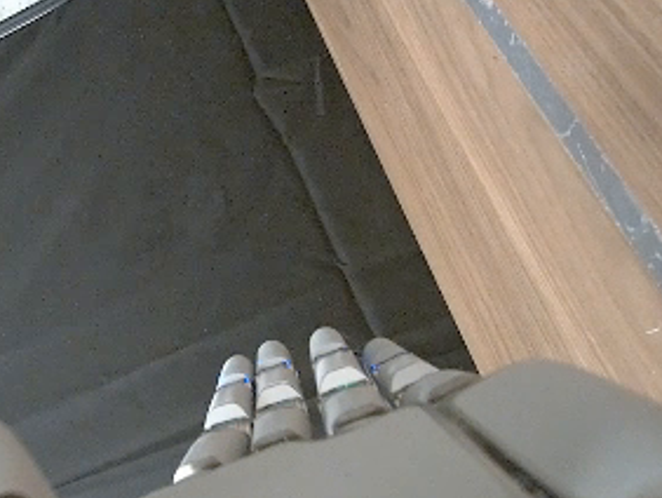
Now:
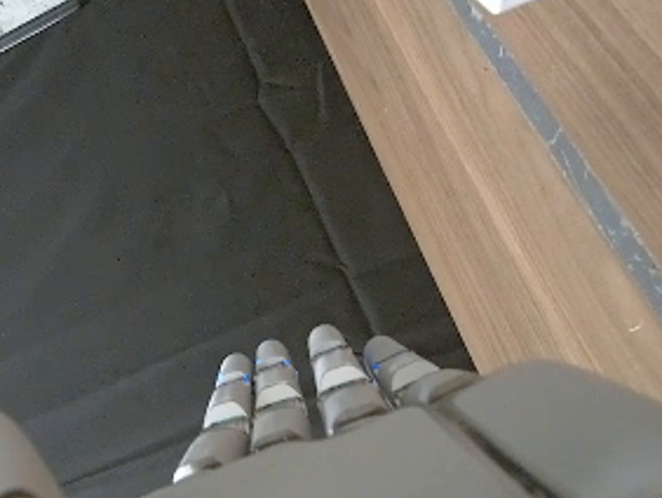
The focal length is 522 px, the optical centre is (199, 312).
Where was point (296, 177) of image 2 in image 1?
[294, 173]
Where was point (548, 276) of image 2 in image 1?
[558, 275]
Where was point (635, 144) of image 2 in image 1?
[660, 135]
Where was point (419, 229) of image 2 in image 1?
[419, 226]
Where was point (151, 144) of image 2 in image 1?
[144, 138]
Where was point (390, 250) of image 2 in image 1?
[390, 248]
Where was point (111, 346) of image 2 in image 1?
[103, 345]
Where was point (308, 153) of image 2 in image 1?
[306, 149]
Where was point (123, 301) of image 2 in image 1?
[115, 300]
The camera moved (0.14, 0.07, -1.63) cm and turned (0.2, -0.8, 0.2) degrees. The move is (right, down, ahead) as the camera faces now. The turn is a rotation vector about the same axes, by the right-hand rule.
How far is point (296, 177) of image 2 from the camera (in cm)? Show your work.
In image 1: (294, 173)
Lens distortion: small, but non-square pixels can throw off triangulation
Depth by eye: about 64.2 cm
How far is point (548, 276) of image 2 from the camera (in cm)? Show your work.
In image 1: (558, 275)
Lens distortion: small
With the camera's turn undone = (558, 275) rotated by (-0.2, 0.8, -0.2) degrees = (569, 275)
Shift in x = 569 - 548 = 21 px
Pixels from centre = 569 - 199 = 370 px
Depth = (focal length * move right - pixels from centre * move ahead) / shift = (522 * 0.14 - 370 * (-1.63)) / 21 = (73.08 - (-603.1)) / 21 = 676.18 / 21 = 32.2 cm
